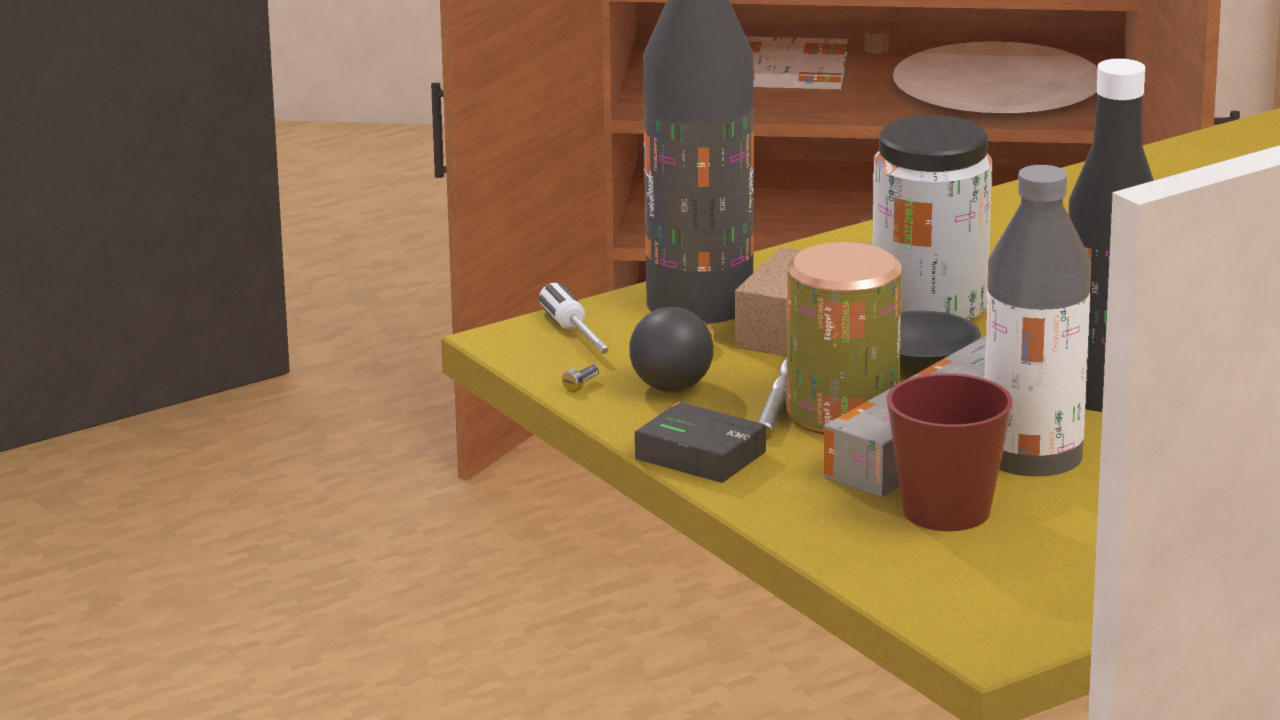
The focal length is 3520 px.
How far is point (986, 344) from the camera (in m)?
2.232
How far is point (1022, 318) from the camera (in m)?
2.195
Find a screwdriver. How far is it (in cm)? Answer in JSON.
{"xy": [567, 312], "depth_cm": 244.5}
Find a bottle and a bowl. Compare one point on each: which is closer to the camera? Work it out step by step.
Bottle: at (1040, 327), depth ≈ 219.5 cm
Bowl: at (932, 337), depth ≈ 242.1 cm
Comparison: 219.5 < 242.1
Closer to the camera: bottle
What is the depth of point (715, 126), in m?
2.403
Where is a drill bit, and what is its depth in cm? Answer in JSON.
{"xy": [775, 402], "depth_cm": 231.5}
